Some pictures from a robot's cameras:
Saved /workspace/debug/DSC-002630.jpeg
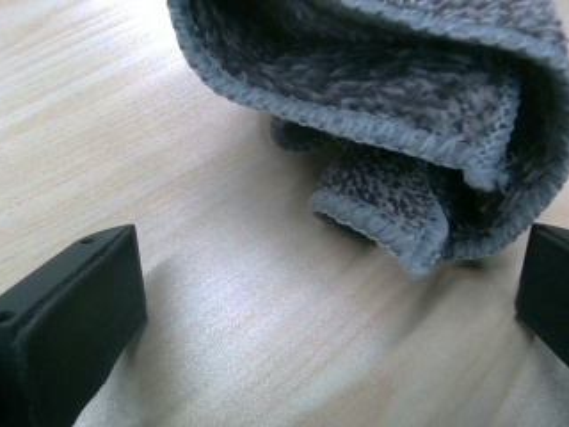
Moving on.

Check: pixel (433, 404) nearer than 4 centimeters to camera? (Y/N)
N

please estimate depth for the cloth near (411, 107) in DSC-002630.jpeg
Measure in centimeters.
8 centimeters

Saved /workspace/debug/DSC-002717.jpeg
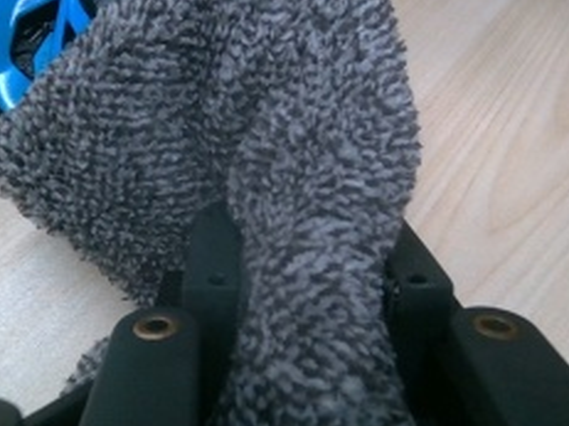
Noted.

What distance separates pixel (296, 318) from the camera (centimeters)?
7 centimeters

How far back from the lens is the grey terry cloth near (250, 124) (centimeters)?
9 centimeters

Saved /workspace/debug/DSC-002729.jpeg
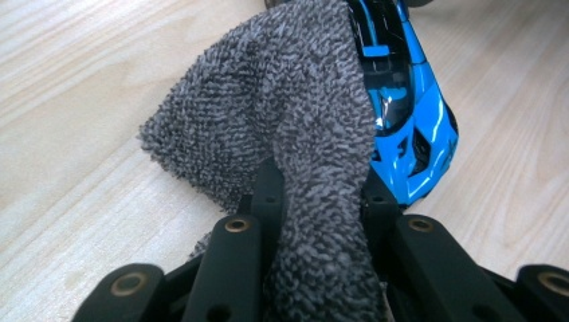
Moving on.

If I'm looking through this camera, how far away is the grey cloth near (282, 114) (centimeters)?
9 centimeters

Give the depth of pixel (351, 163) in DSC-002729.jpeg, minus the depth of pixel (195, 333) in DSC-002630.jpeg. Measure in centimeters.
-2 centimeters

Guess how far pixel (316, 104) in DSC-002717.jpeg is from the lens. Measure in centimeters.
8 centimeters

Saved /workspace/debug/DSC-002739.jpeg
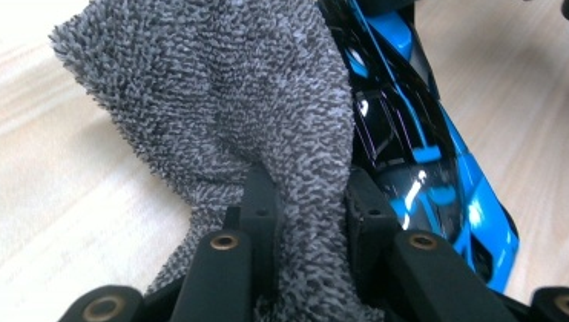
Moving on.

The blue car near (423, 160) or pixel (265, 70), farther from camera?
the blue car near (423, 160)

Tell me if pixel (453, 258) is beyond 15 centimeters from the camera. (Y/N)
N

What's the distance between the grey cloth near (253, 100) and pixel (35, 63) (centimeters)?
10 centimeters

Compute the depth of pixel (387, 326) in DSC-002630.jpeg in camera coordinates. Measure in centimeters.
10 centimeters

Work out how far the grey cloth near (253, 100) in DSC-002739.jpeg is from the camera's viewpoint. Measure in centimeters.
9 centimeters

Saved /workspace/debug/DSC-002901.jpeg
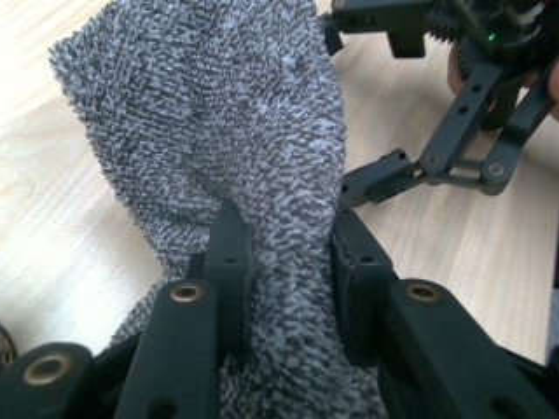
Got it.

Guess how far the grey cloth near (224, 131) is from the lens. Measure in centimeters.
10 centimeters

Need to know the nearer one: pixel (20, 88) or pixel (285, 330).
pixel (285, 330)

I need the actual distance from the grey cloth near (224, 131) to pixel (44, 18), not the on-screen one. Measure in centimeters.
17 centimeters

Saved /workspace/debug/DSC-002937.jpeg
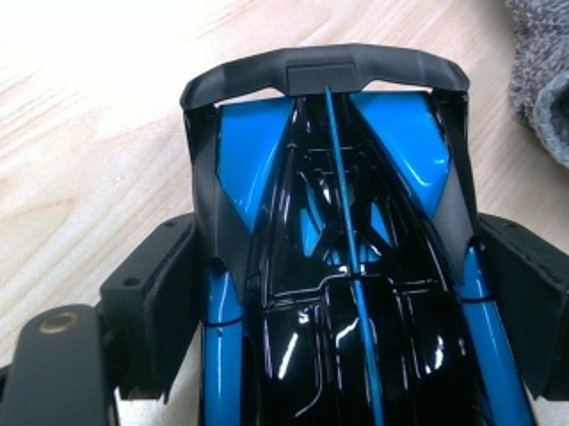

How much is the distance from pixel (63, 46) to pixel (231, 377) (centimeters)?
14 centimeters

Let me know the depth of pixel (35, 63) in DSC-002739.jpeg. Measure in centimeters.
13 centimeters

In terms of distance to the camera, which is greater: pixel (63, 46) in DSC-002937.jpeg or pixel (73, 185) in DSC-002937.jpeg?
pixel (63, 46) in DSC-002937.jpeg

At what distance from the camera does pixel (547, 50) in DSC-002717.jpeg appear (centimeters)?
18 centimeters

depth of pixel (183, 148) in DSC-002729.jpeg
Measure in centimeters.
10 centimeters

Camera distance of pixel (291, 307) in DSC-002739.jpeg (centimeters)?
7 centimeters

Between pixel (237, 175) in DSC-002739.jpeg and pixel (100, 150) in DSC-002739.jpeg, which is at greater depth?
pixel (100, 150) in DSC-002739.jpeg

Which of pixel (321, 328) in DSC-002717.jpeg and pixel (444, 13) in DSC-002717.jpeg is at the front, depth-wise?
pixel (321, 328) in DSC-002717.jpeg

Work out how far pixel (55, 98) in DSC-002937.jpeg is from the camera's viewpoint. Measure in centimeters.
13 centimeters

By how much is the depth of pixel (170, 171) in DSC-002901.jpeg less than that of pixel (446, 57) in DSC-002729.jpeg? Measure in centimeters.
6 centimeters

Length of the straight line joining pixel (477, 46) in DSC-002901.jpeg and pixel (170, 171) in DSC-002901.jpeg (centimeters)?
14 centimeters

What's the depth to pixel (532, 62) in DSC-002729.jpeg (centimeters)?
18 centimeters

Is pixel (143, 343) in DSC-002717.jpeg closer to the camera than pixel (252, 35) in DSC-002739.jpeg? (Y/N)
Y

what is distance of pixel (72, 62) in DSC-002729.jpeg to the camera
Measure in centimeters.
13 centimeters

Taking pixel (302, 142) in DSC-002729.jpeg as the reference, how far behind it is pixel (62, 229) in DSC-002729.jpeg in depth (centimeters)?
3 centimeters

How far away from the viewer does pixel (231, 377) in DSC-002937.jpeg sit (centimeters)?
7 centimeters

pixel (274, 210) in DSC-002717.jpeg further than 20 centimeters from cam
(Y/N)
N

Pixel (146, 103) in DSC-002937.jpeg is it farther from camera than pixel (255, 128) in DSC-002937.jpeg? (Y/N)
Y

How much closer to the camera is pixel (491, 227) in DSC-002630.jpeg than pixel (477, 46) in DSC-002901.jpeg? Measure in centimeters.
8 centimeters

